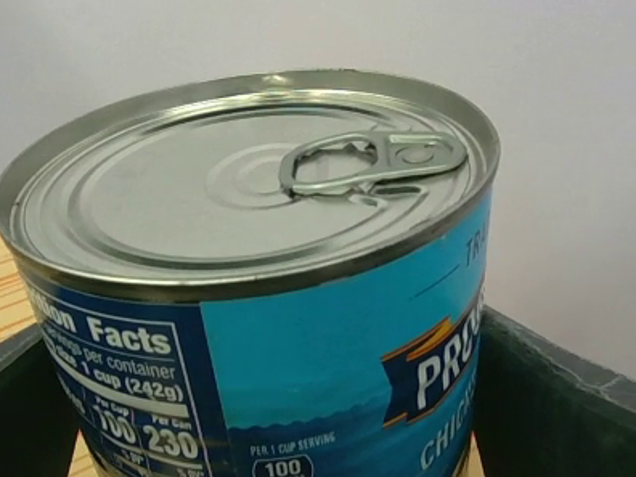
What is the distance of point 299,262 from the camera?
0.076 meters

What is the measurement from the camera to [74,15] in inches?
17.13

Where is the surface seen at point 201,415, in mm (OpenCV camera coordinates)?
(-15, 23, 82)

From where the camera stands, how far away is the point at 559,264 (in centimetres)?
37.2

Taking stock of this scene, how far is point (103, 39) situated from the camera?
434mm

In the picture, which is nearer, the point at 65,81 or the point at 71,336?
the point at 71,336

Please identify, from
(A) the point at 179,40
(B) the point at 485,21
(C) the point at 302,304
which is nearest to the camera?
(C) the point at 302,304

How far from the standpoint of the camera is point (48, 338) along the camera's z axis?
0.093 m

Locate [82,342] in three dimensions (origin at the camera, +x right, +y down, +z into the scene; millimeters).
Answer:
(-32, 14, 84)

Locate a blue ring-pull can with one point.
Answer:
[265, 342]

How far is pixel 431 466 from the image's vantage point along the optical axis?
0.330ft

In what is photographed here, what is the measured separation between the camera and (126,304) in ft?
0.248

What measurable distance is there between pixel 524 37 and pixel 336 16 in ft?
0.336

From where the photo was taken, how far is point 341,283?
0.076 metres

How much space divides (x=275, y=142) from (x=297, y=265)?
0.042 m

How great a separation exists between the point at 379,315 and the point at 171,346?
0.027m

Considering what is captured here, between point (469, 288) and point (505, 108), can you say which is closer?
point (469, 288)

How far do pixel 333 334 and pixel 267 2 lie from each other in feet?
1.086
